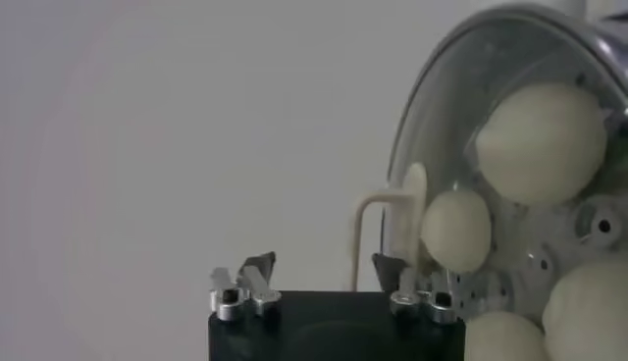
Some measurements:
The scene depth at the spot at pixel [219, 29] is 0.45 m.
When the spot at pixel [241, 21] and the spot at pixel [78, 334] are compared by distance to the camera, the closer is the spot at pixel [241, 21].
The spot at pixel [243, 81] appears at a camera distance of 0.47 m.
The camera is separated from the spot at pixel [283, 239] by 0.52 m.
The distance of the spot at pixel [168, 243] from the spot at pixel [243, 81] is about 0.28 m.
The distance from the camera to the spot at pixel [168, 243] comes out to 0.52 m.
